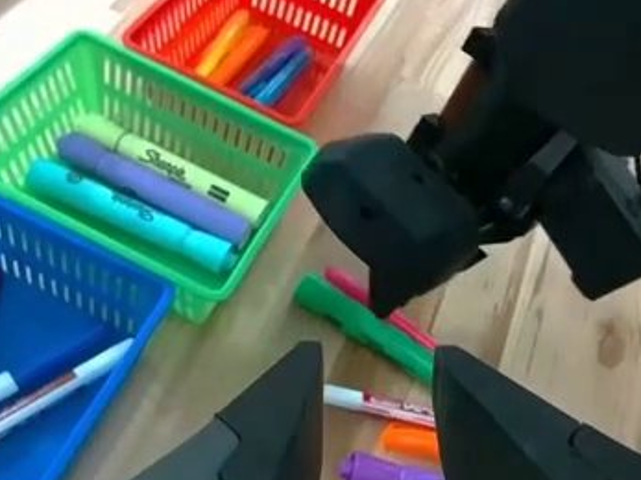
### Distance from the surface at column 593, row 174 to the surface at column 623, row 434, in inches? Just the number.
7.2

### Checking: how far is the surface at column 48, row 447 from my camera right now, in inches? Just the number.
10.5

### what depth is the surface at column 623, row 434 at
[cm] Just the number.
33.1

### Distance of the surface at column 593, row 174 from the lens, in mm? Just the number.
231

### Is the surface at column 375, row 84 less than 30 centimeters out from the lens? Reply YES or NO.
NO.

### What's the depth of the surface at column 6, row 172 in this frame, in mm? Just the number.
316

